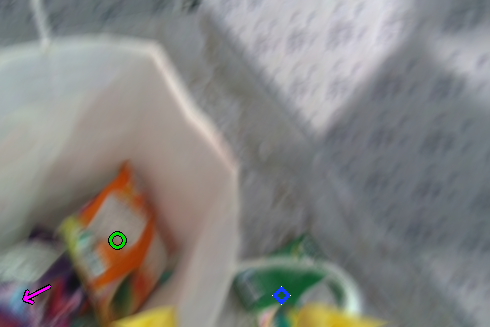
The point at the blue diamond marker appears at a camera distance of 43.8 cm.
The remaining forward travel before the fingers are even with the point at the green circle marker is 20.1 cm.
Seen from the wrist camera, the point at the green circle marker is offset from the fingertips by 11.5 cm to the left.
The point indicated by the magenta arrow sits 23.1 cm from the gripper's fingertips.
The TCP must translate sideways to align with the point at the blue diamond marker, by 6.1 cm to the right.
